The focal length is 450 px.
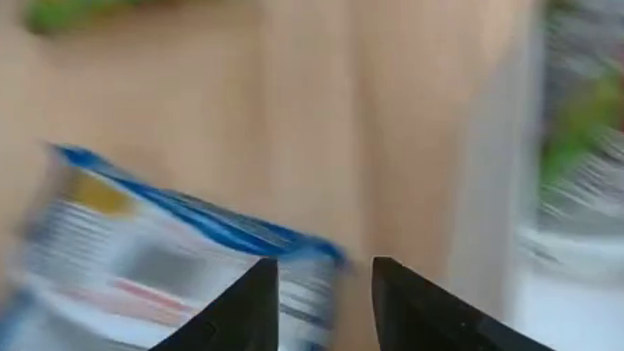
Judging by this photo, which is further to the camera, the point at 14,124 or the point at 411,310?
the point at 14,124

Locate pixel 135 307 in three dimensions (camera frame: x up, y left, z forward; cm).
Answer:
(-4.2, 5.7, 14.0)

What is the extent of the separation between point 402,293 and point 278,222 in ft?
0.406

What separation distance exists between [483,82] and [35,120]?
0.224m

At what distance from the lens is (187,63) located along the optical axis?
0.744ft

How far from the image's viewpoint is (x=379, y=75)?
237mm

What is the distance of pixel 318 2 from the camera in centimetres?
25.0

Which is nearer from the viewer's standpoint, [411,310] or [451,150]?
[411,310]

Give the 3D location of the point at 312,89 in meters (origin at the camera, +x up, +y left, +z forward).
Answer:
(0.043, 0.000, 0.229)

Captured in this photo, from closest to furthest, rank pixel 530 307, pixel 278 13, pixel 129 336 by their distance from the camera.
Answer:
pixel 129 336
pixel 530 307
pixel 278 13

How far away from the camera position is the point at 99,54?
22.4cm

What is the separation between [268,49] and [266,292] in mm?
175

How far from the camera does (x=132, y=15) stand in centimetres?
23.4

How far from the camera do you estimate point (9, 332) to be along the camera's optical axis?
14.7 cm

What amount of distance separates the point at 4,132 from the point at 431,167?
204 millimetres

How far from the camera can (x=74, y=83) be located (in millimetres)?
216

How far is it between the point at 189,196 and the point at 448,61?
15.3 cm

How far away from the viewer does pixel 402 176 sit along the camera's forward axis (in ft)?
0.725

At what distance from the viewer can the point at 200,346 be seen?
0.061 m

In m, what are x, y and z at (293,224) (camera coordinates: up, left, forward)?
(-0.022, 0.009, 0.205)

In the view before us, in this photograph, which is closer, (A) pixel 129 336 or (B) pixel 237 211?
(A) pixel 129 336

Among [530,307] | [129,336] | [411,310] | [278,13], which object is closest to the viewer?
[411,310]

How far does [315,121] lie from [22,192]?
13.9 cm
